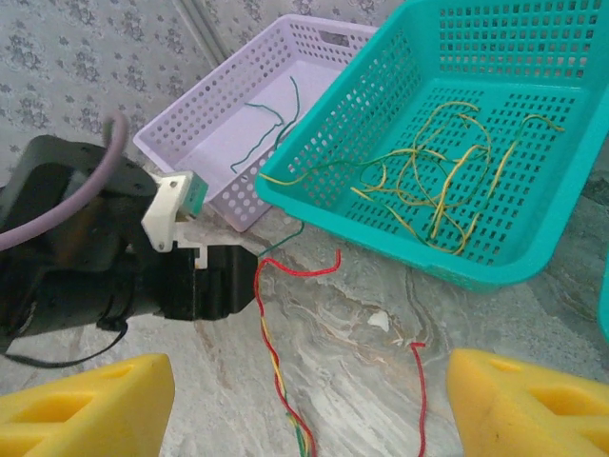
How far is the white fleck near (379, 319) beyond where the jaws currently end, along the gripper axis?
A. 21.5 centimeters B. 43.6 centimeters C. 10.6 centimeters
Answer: A. 21.5 centimeters
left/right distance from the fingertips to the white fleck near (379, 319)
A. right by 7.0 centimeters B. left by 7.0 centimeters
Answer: A. right by 7.0 centimeters
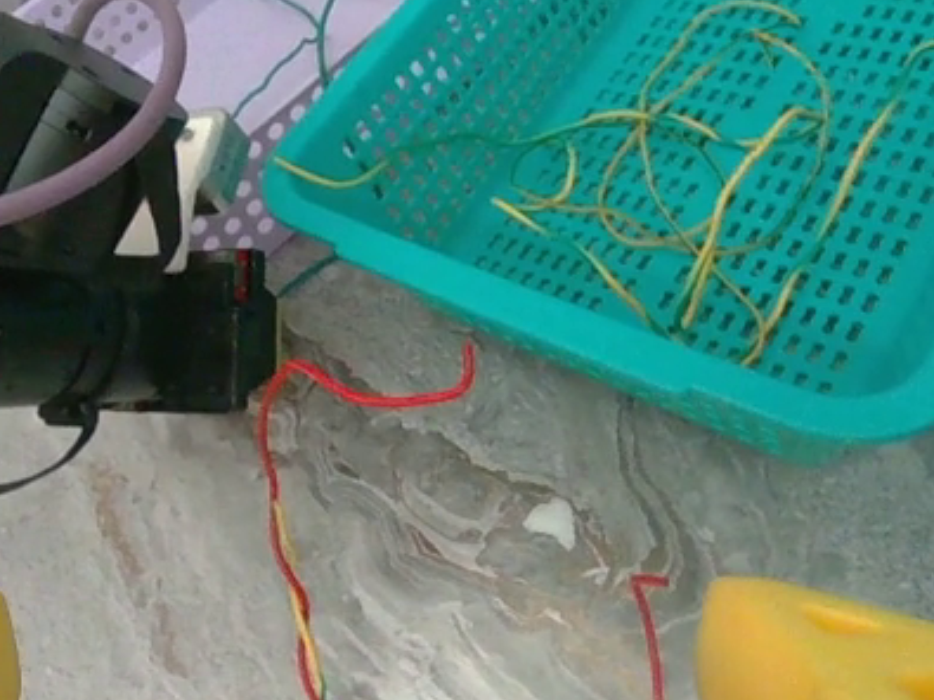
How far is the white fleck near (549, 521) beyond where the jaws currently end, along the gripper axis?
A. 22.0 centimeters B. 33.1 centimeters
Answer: A. 22.0 centimeters
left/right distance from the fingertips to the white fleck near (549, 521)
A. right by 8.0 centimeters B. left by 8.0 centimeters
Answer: A. right by 8.0 centimeters
